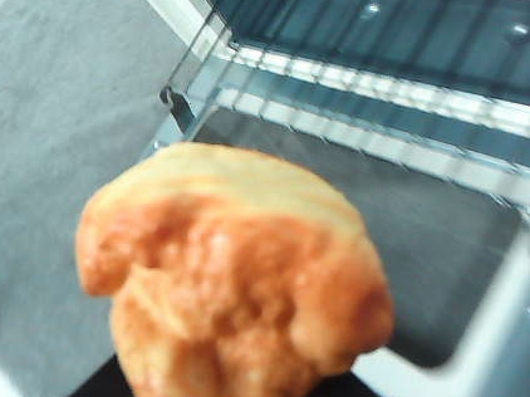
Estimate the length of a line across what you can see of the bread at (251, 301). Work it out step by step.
Actual size ≈ 4.1 cm
Edges: (120, 364), (372, 245)
Size in the image = √((372 - 120)² + (364 - 245)²) = 279 px
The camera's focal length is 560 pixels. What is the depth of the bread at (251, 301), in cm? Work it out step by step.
Depth = focal length × actual size / size in the image = 560 × 4.1 / 279 = 8.2 cm
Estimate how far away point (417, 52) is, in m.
0.356
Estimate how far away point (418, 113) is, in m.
0.321
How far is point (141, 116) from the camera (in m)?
0.511
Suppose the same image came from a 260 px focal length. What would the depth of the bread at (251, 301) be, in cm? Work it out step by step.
Depth = focal length × actual size / size in the image = 260 × 4.1 / 279 = 3.8 cm
